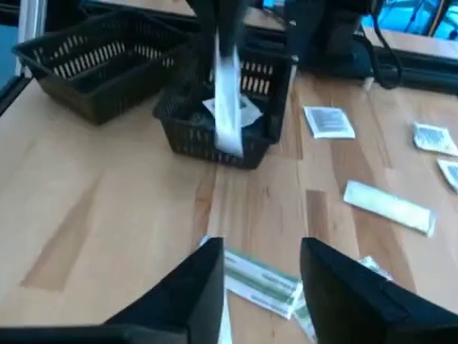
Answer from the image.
right or left: the plain white strip wrapper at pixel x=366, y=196 position relative to gripper in the photo?
right
If you start at the white packet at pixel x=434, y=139 and move toward the plain white strip wrapper in the picture, do you go down or up?
down
Determine whether the white packet lies to the left or right of the gripper fingers in image coordinates.
right
